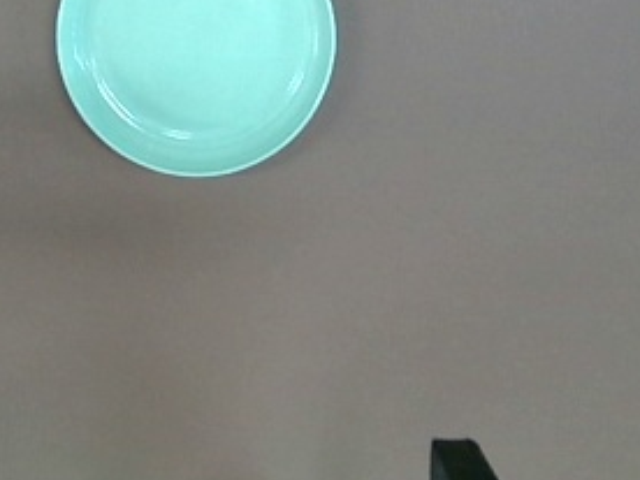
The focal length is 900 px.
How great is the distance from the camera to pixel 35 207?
67.5 cm

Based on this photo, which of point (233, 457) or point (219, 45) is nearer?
point (219, 45)

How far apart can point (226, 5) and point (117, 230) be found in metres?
0.192

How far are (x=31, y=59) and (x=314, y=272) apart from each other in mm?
270

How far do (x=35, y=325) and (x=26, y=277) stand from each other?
41 millimetres

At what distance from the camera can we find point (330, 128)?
67.3cm

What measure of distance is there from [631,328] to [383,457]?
0.223 metres

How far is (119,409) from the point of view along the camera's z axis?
736 millimetres

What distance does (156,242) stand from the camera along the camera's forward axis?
0.692 m

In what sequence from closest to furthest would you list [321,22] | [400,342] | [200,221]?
[321,22]
[200,221]
[400,342]

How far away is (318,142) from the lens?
2.217ft

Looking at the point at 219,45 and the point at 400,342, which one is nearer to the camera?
the point at 219,45

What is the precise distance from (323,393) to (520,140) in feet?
0.830

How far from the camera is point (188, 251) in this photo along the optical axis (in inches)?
27.39

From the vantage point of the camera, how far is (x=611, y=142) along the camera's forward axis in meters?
0.693

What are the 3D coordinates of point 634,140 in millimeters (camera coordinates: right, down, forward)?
(234, -76, 694)

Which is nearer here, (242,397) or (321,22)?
(321,22)

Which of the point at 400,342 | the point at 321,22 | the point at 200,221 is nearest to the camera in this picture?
the point at 321,22

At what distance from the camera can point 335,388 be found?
744 mm

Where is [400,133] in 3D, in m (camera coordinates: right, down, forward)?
(0.059, -0.081, 0.678)

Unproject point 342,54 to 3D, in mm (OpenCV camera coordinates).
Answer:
(16, -137, 655)

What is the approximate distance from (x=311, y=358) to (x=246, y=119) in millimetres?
202

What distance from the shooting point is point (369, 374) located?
2.434ft
